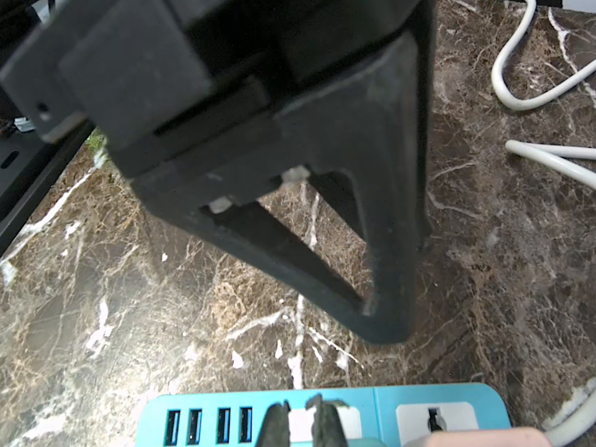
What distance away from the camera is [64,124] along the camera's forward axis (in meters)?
0.068

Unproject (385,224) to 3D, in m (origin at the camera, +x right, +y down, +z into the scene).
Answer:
(0.018, 0.000, 0.079)

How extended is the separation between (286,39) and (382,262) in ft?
0.167

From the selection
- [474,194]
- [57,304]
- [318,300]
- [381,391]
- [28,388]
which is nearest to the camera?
[318,300]

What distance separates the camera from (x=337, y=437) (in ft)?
0.268

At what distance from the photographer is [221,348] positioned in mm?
208

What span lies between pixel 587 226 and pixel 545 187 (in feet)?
0.109

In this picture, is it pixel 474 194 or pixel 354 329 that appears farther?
pixel 474 194

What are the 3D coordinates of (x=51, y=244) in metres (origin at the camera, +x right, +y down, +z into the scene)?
(-0.156, 0.012, 0.238)

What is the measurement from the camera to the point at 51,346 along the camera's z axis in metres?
0.208

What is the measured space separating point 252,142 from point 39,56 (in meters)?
0.037

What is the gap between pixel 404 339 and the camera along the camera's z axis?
4.29 inches

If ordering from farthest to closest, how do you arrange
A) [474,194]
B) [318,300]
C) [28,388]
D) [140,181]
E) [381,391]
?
[474,194]
[28,388]
[381,391]
[318,300]
[140,181]

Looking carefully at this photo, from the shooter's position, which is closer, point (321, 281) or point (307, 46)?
point (307, 46)

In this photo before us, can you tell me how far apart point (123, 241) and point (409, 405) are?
185mm

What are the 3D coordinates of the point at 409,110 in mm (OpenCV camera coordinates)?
(19, -18, 65)

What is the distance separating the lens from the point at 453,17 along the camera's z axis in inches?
14.04

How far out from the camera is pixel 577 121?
0.290m

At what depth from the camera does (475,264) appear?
0.764 ft

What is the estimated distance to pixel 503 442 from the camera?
0.120 m

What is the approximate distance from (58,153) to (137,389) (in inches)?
6.92

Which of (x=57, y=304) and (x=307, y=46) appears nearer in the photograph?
(x=307, y=46)

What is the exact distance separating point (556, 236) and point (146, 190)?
25.4 centimetres
